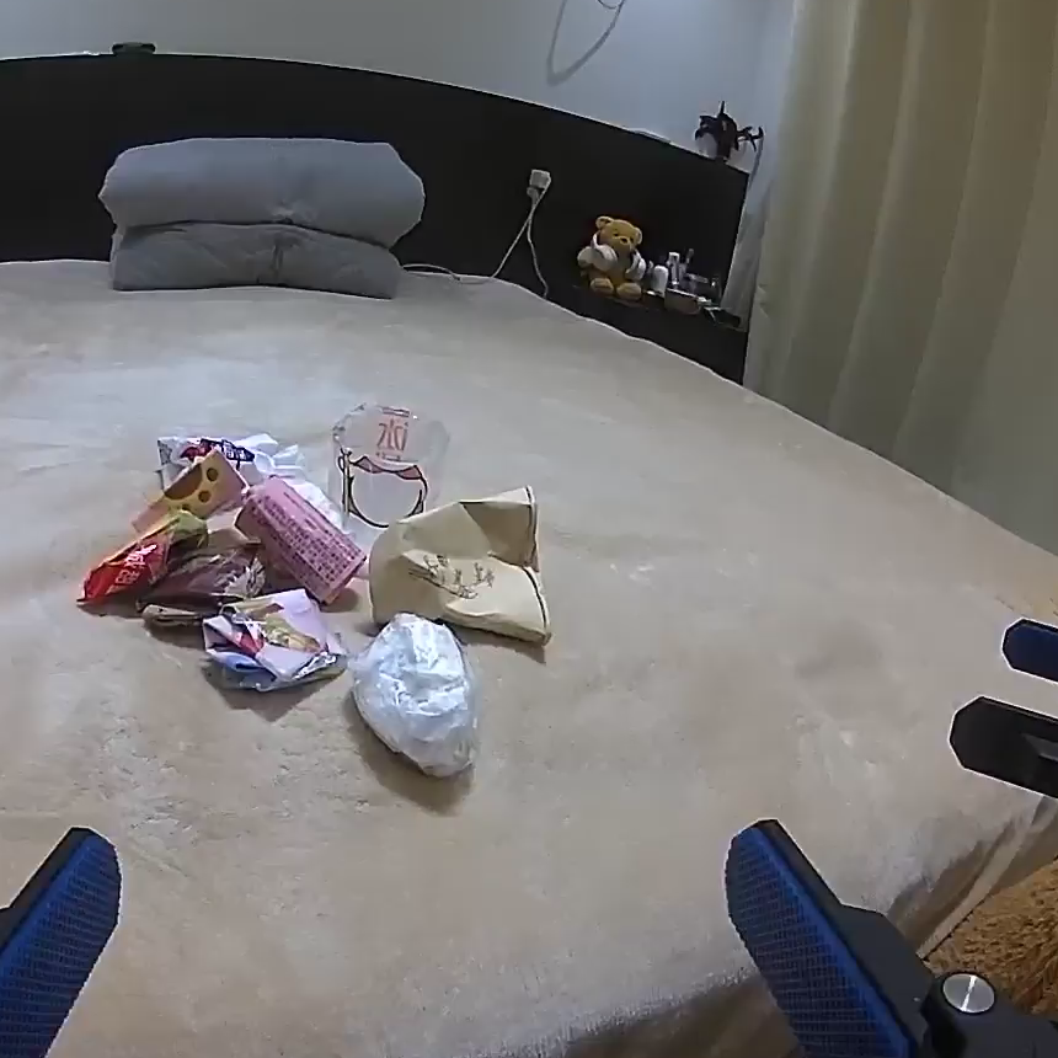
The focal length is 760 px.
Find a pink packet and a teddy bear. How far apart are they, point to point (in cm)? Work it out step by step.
Pink packet: pixel (283, 519), depth: about 35.2 cm
Teddy bear: pixel (610, 263), depth: about 201.8 cm
Offset in the image plane: about 118.8 cm
Depth offset = 201.8 - 35.2 = 166.6 cm
Total distance = sqrt(offset in the image plane^2 + depth offset^2) = sqrt(118.8^2 + 166.6^2) = 204.6 cm
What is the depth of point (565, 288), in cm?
210.1
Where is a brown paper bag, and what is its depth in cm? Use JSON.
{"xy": [460, 564], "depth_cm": 35.6}
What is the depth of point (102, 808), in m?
0.245
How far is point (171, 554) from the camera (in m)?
0.351
